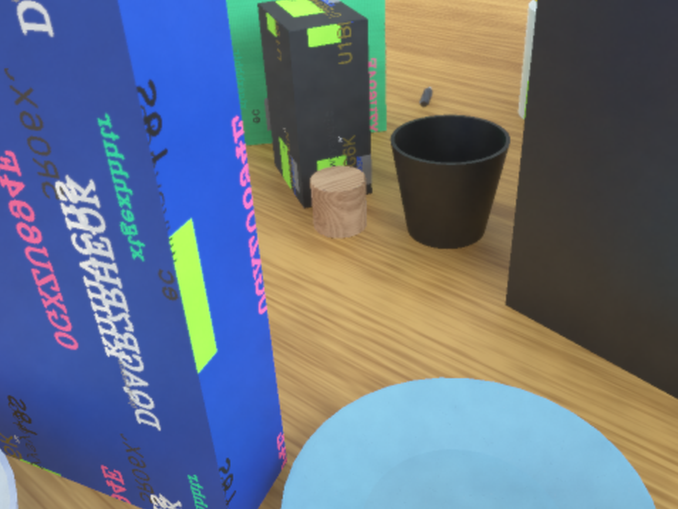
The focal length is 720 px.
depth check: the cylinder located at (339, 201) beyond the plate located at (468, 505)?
Yep.
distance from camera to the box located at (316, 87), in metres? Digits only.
0.571
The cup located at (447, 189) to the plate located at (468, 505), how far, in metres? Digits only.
0.238
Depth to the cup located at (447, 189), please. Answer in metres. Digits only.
0.522
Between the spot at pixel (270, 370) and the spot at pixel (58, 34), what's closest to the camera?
spot at pixel (58, 34)
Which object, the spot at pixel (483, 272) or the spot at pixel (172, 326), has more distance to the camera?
spot at pixel (483, 272)
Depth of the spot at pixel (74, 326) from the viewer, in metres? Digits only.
0.305
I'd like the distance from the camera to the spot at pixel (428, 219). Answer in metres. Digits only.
0.547
